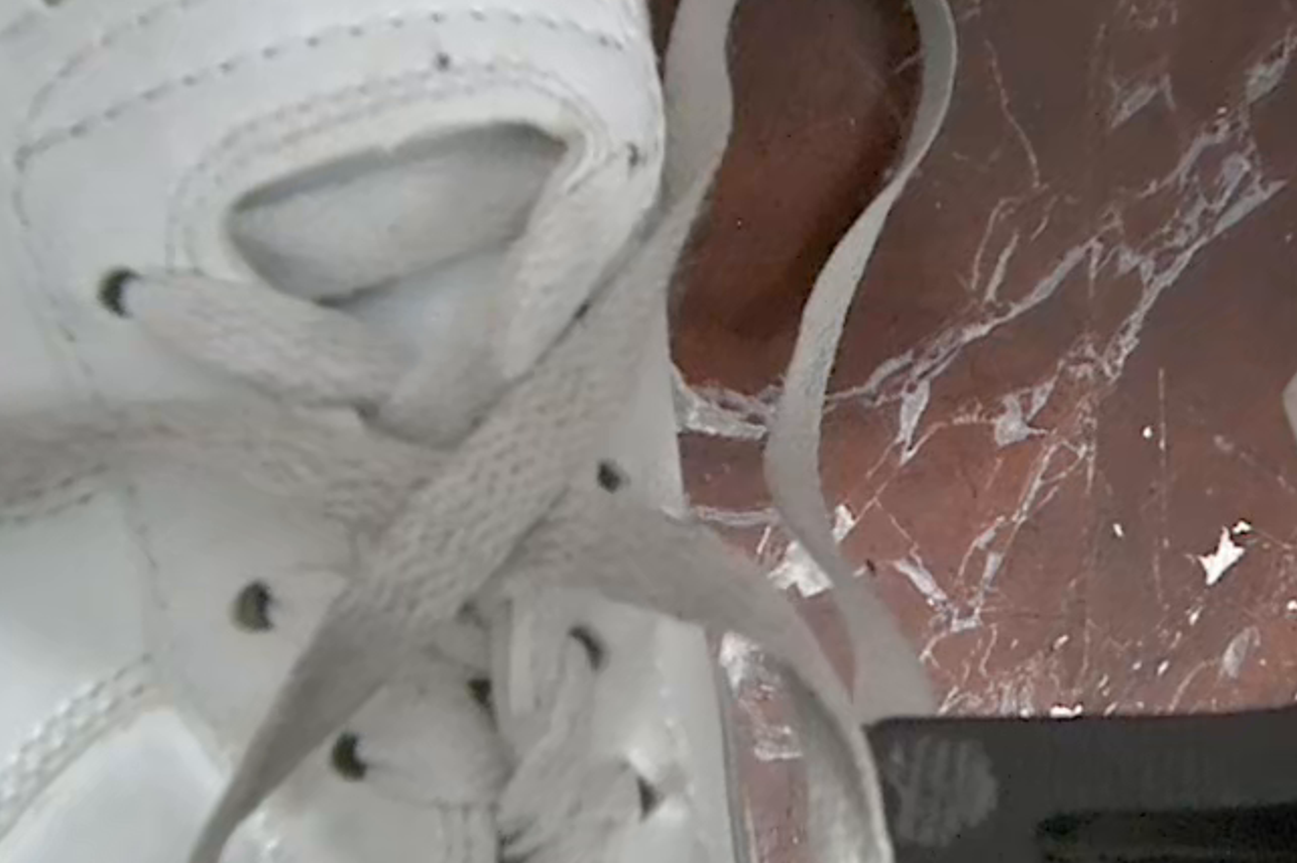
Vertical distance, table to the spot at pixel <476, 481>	81 mm
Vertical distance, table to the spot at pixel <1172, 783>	111 mm
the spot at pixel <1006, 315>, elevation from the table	0 mm
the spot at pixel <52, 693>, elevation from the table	57 mm
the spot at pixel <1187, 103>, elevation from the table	0 mm
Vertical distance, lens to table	180 mm
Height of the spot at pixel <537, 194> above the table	71 mm
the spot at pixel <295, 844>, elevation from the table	73 mm
